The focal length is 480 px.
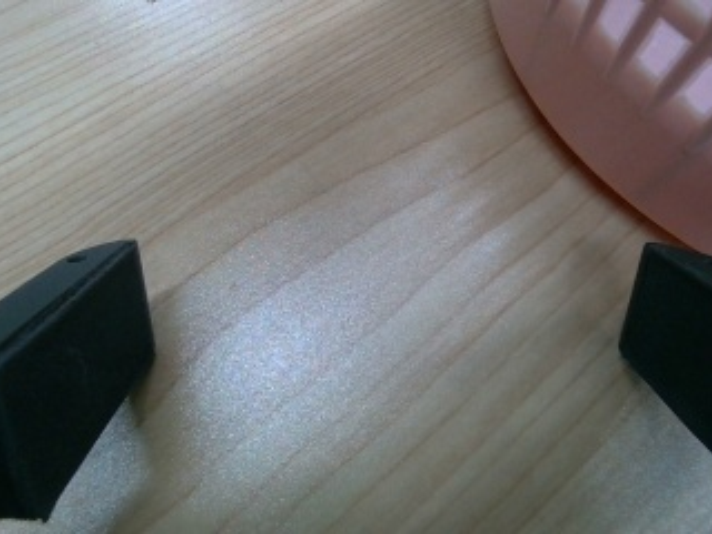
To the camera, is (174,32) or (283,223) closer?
(283,223)

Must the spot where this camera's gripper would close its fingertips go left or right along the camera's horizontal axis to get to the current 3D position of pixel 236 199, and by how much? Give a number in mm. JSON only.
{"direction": "left", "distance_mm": 38}

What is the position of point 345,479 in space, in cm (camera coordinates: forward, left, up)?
(9.1, 0.2, -4.0)

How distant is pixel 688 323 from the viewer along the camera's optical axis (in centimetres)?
7.4

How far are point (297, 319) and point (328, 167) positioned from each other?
3.8 centimetres

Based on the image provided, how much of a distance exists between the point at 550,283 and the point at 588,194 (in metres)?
0.026

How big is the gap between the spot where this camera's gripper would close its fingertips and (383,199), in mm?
18

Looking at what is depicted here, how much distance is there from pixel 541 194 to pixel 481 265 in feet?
0.081

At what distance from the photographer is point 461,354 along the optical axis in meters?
0.100

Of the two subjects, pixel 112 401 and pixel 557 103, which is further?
pixel 557 103

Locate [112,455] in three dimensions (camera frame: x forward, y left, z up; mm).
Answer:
(92, 47, -36)

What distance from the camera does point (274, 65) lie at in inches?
5.07

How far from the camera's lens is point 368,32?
134 millimetres

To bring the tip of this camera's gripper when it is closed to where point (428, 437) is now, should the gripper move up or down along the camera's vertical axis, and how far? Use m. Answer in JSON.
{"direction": "down", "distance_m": 0.031}

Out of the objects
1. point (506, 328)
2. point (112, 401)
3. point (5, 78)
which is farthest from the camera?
point (5, 78)

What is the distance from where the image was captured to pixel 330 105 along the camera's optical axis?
12.4 cm

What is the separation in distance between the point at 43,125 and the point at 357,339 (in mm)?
95

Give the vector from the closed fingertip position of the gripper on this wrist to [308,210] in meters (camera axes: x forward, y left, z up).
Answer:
(0.000, 0.021, 0.015)

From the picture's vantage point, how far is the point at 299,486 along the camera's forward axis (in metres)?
0.090

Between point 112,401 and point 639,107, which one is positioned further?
point 639,107

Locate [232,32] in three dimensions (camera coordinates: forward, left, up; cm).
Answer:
(13.3, 3.4, 6.5)

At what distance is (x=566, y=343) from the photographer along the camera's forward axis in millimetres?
101

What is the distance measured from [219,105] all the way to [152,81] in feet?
0.065

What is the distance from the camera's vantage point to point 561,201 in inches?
4.49

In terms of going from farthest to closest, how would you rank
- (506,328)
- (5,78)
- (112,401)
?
(5,78) > (506,328) > (112,401)

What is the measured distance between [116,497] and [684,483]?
0.107 m

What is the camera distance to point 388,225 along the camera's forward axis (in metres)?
0.111
